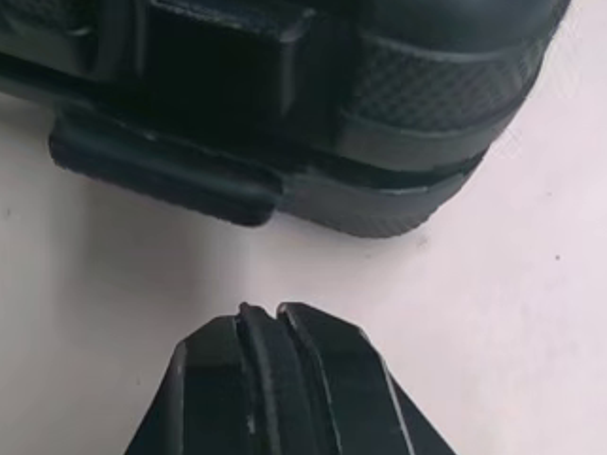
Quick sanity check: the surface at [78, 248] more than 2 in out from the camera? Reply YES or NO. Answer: YES.
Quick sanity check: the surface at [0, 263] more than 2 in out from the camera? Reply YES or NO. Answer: YES.
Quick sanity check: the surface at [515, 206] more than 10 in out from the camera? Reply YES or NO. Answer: NO.
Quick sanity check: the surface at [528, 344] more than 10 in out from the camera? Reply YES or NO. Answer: NO.
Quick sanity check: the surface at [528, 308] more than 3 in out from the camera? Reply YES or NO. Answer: YES.
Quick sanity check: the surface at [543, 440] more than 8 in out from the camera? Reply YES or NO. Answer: NO.
